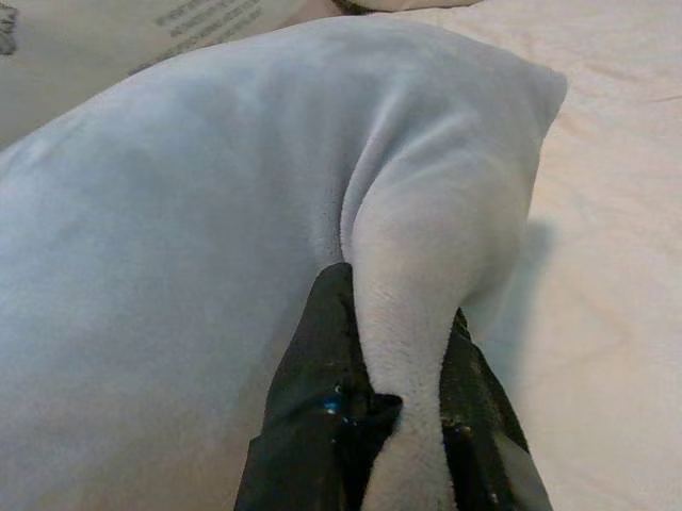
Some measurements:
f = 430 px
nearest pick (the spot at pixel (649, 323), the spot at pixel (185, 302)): spot at pixel (185, 302)
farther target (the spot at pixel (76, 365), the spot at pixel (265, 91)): spot at pixel (265, 91)
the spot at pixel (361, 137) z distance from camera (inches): 4.6
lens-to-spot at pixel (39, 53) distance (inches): 18.7
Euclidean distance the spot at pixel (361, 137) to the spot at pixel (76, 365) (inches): 3.3
